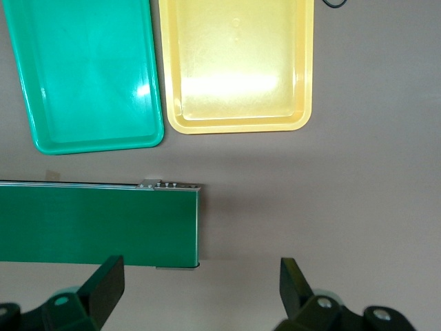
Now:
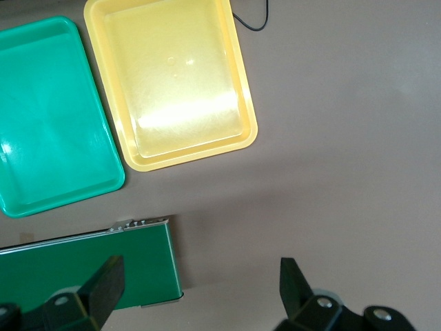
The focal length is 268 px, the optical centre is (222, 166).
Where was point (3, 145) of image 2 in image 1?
[46, 77]
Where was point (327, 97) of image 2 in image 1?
[389, 95]
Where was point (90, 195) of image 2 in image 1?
[125, 146]
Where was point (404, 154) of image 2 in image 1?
out of view
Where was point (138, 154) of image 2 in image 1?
[181, 115]
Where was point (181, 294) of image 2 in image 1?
[197, 264]
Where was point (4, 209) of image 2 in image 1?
[36, 143]
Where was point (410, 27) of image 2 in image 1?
out of view
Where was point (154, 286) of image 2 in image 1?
[173, 250]
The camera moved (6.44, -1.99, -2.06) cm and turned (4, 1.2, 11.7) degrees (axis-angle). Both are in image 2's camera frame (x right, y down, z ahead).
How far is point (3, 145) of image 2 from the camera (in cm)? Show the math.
Same point in image 1: (46, 77)
Lens distortion: small
Corrected for the turn = (46, 77) rotated by (-4, -1.2, -11.7) degrees = (28, 134)
Parallax in x = 28 - 3 = 25 px
Pixels from centre = 28 - 222 = -194 px
Depth = (focal length * move right - pixels from centre * move ahead) / parallax = (268 * 6.44 - (-194) * (-2.06)) / 25 = (1725.92 - 399.64) / 25 = 1326.28 / 25 = 53.1 cm
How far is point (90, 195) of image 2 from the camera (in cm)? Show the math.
Same point in image 1: (125, 146)
Lens distortion: small
Corrected for the turn = (125, 146) rotated by (-4, -1.2, -11.7) degrees = (119, 185)
Parallax in x = 119 - 90 = 29 px
Pixels from centre = 119 - 222 = -103 px
Depth = (focal length * move right - pixels from centre * move ahead) / parallax = (268 * 6.44 - (-103) * (-2.06)) / 29 = (1725.92 - 212.18) / 29 = 1513.74 / 29 = 52.2 cm
